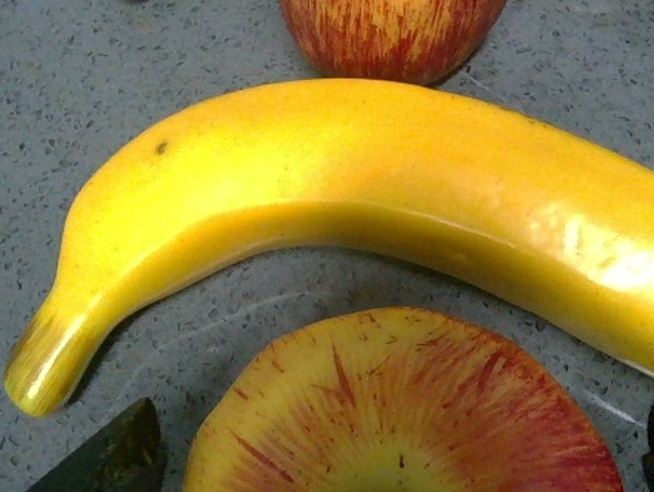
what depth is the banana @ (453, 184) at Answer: Approx. 12.6 centimetres
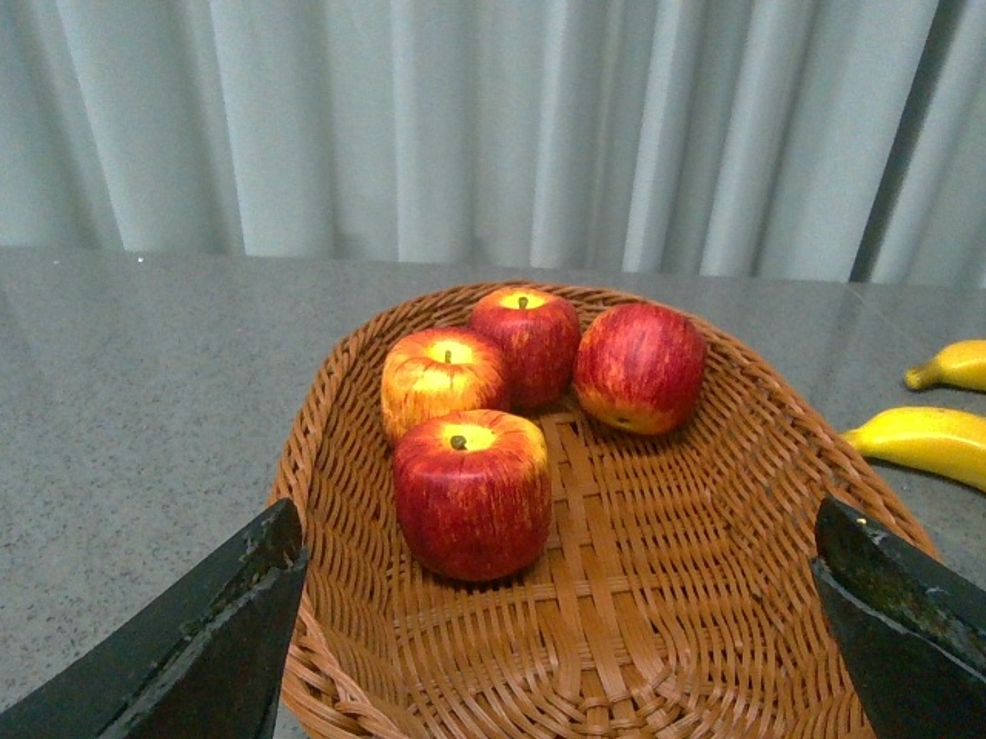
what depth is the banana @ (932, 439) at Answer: Approx. 34.9 centimetres
